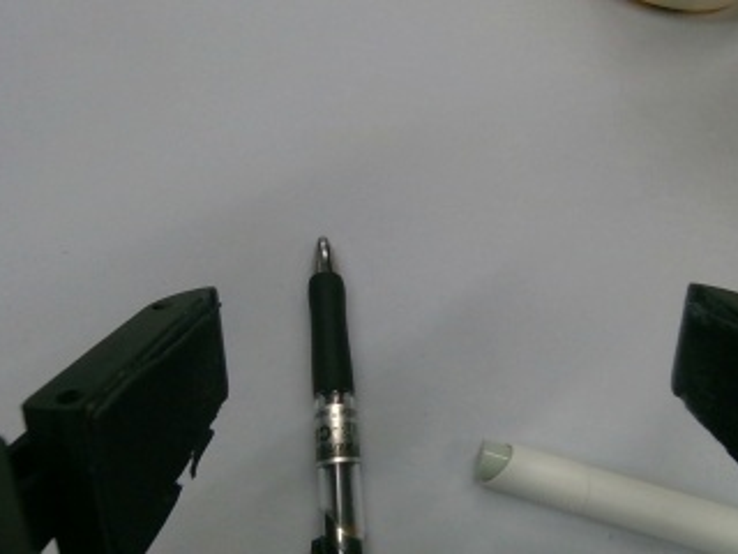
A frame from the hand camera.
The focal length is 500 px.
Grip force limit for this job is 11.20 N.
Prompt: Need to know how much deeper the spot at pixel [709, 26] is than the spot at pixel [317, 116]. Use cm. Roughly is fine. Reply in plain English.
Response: Taking the spot at pixel [317, 116] as the reference, the spot at pixel [709, 26] is farther away by 4 cm.

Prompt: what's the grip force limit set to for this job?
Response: The grip force limit is 11.20 N.

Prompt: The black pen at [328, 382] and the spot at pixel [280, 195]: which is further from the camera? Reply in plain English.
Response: Of the black pen at [328, 382] and the spot at pixel [280, 195], the one with the larger depth is the spot at pixel [280, 195].

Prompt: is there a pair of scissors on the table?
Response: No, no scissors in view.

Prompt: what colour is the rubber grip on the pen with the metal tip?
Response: The rubber grip is black.

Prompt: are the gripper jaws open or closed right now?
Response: The gripper is open.

